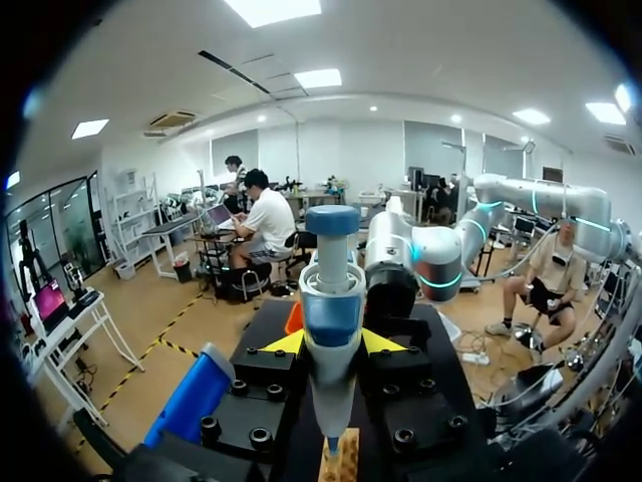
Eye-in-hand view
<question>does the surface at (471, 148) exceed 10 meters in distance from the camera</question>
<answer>No.</answer>
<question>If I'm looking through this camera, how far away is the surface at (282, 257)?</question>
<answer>The surface at (282, 257) sits about 2.01 meters away.</answer>
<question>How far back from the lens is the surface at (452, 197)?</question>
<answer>Around 3.76 meters.</answer>
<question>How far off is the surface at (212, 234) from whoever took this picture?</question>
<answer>1.87 meters from the camera.</answer>
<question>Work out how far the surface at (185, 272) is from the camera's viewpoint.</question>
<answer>I'd estimate 2.43 meters.</answer>
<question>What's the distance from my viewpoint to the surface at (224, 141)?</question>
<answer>The camera is 5.00 meters from the surface at (224, 141).</answer>
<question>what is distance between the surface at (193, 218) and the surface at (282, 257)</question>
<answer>Roughly 1.93 meters.</answer>
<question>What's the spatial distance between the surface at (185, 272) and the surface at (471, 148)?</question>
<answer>Around 6.89 meters.</answer>
